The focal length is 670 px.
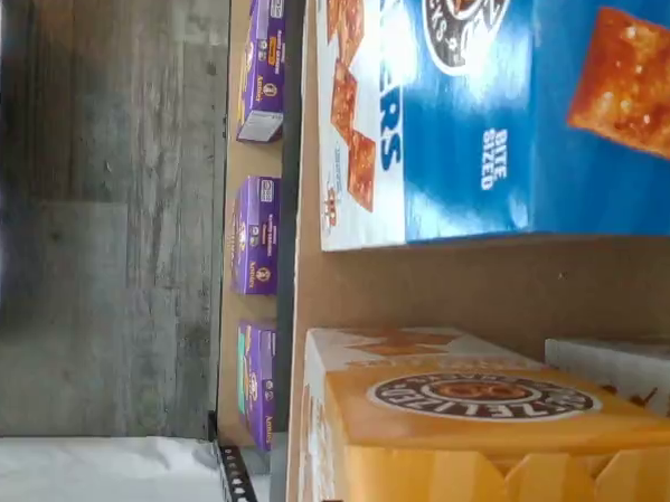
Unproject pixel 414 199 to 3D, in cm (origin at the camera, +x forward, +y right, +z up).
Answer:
(20.1, 2.4, 1.5)

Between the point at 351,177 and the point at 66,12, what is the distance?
0.899 meters

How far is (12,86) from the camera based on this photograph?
3.254 feet

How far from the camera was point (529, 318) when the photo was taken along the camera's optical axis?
366 millimetres

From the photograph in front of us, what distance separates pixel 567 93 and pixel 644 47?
17mm

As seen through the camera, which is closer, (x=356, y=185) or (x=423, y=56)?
(x=423, y=56)

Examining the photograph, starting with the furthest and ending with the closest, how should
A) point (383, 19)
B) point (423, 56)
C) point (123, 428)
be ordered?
point (123, 428) > point (383, 19) > point (423, 56)

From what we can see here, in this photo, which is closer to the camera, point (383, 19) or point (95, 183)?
point (383, 19)

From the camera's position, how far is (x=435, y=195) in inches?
7.27

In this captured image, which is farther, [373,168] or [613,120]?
[373,168]

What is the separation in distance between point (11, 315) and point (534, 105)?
39.01 inches

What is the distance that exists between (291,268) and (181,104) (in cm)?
74.4

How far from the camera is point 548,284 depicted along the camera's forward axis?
1.213 ft

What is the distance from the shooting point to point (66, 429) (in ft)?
3.255

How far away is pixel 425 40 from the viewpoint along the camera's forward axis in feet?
0.637

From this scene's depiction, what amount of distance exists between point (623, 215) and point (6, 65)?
3.413 feet

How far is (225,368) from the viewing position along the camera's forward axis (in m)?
0.983

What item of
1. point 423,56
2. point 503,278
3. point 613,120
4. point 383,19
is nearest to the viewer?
point 613,120

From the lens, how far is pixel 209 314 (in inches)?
41.07

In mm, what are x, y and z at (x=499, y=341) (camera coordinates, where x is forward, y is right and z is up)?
(361, 89, -49)

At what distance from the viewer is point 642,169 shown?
0.436 feet

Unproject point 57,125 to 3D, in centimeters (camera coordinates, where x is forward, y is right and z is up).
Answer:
(100.3, -40.3, 18.2)

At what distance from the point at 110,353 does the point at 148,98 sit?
0.385 m
